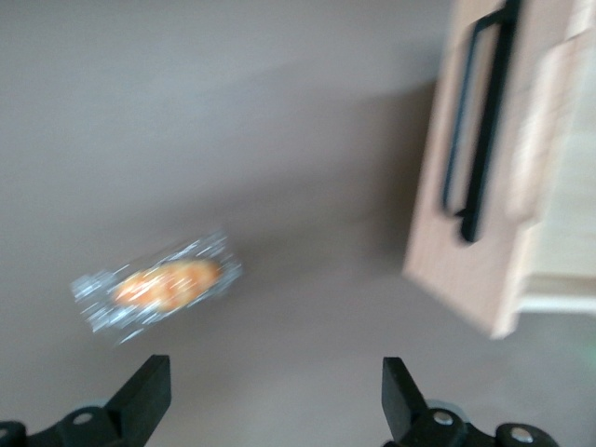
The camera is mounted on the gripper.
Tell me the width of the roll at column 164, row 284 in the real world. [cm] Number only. 9.0
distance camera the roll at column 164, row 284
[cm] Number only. 50.2
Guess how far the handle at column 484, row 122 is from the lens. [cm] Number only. 29.5
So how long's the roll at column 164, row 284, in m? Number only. 0.222
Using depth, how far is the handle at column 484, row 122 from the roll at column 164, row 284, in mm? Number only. 432
